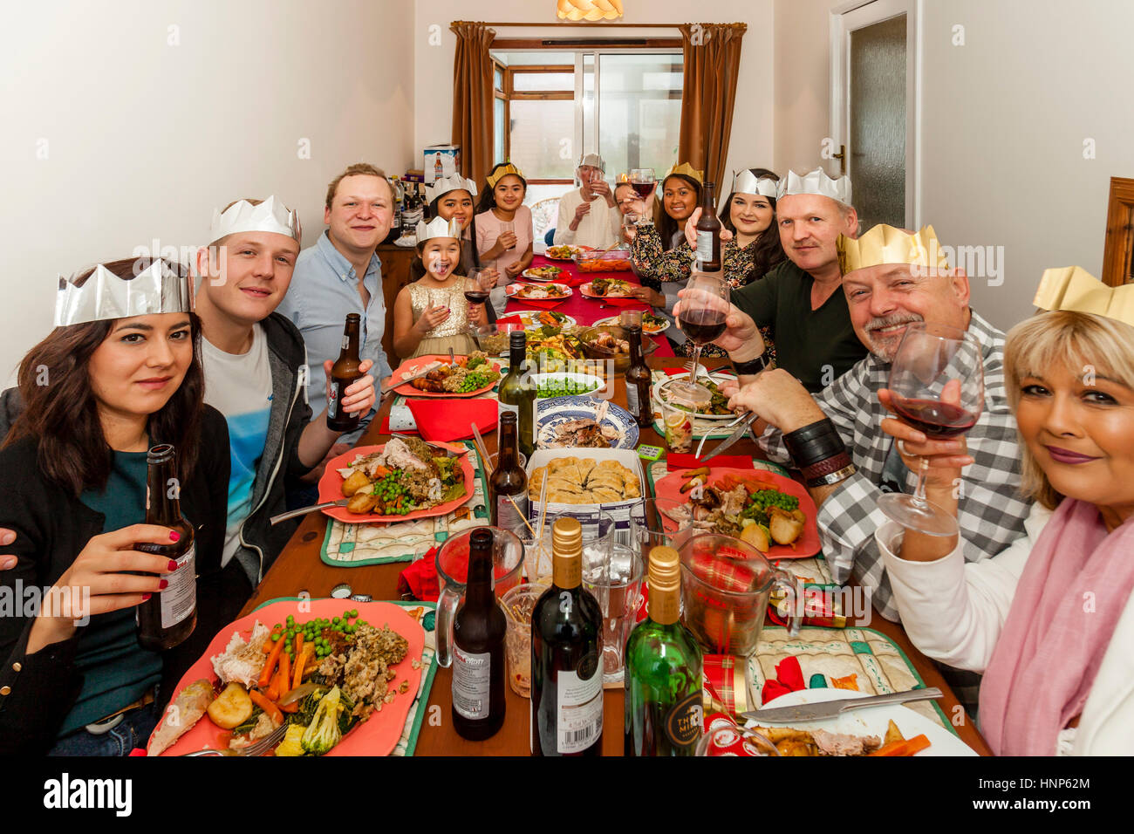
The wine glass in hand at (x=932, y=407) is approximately 10.9 cm in width.
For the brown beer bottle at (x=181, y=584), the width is 7.7 cm.
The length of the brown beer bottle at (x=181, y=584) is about 26.4 cm.
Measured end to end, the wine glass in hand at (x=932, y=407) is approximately 25.1 cm.
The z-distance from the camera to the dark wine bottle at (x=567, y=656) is 79.0 cm.
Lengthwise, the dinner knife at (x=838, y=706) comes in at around 21.6 cm.
